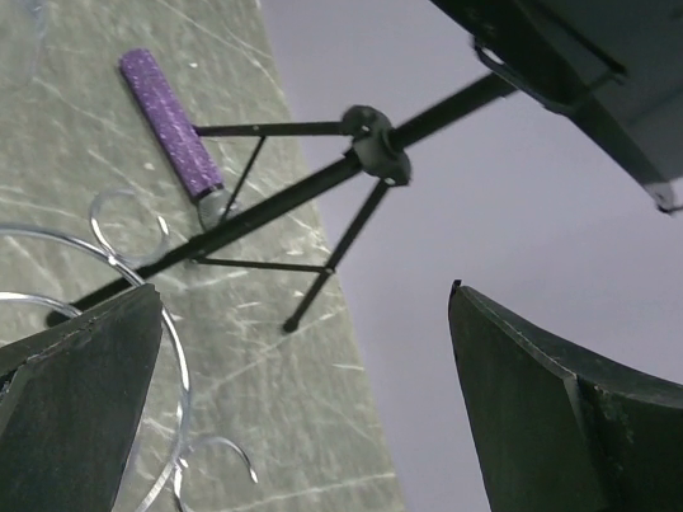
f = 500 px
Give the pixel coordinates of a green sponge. I don't see the green sponge anywhere in the frame.
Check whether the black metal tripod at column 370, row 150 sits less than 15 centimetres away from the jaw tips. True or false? false
